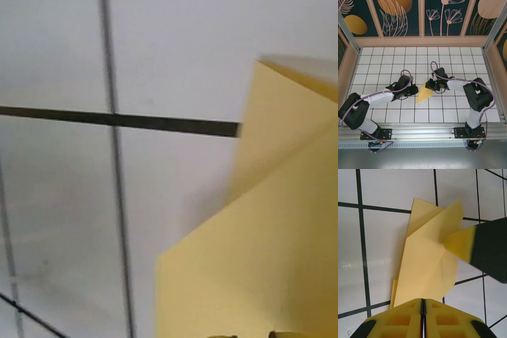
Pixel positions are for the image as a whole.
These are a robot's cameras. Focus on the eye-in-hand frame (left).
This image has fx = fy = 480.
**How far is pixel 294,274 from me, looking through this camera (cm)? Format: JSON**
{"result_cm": 10.4}

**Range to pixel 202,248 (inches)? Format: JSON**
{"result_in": 4.7}

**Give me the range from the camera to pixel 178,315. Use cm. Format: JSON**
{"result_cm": 12.9}

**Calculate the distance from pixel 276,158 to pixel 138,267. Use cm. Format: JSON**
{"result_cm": 7.5}

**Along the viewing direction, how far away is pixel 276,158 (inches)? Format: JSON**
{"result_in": 4.5}

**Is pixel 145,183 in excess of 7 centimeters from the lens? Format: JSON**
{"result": true}

